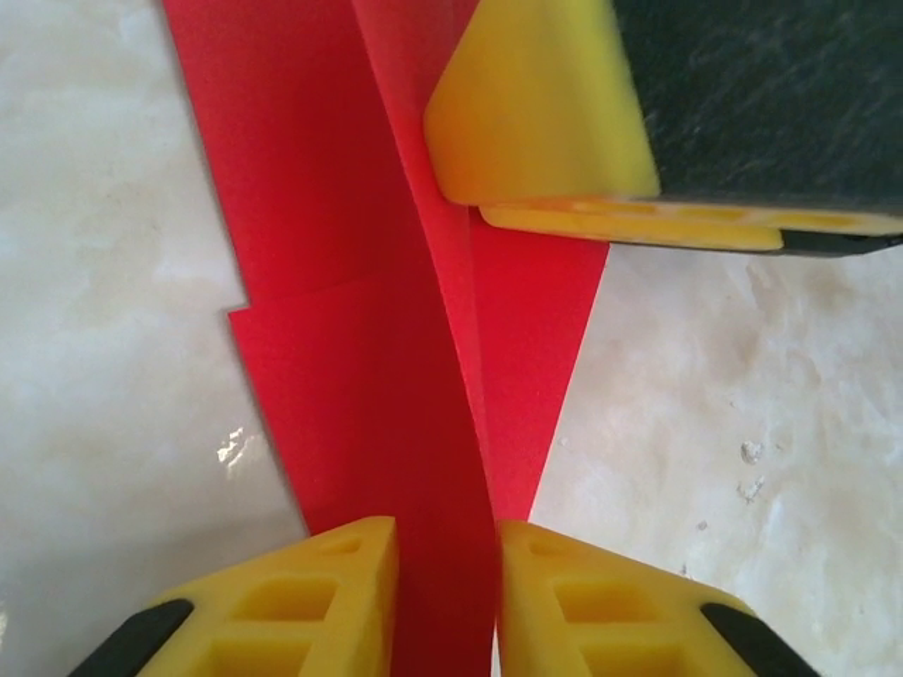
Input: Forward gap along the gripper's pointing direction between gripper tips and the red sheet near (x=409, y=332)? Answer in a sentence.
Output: Only counting the approach direction, the red sheet near (x=409, y=332) is forward of the fingertip plane by 2.2 centimeters.
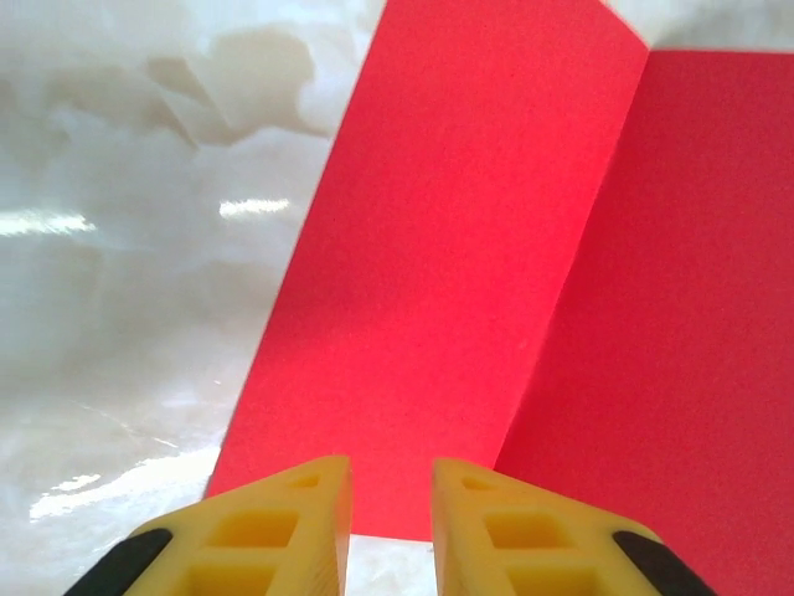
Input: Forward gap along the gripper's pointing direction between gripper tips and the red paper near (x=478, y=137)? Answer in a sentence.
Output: Only counting the approach direction, the red paper near (x=478, y=137) is forward of the fingertip plane by 8.9 centimeters.
